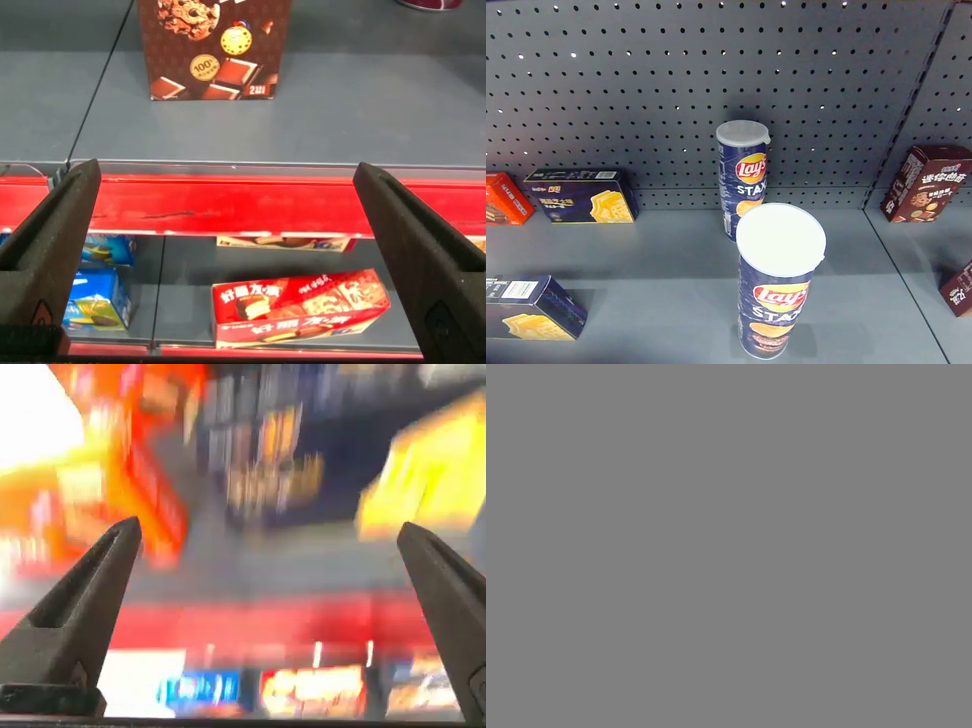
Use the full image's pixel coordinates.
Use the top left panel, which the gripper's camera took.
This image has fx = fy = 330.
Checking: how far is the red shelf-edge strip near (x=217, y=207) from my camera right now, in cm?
The range from the camera to the red shelf-edge strip near (x=217, y=207) is 21.9 cm.
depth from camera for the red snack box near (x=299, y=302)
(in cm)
Along the camera's viewing axis, the red snack box near (x=299, y=302) is 46.8 cm out.
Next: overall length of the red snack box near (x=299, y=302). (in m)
At its longest, the red snack box near (x=299, y=302) measures roughly 0.250 m.
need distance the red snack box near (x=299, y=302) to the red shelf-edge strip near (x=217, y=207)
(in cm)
Between the red snack box near (x=299, y=302) and the red shelf-edge strip near (x=217, y=207), the distance is 32.0 cm.
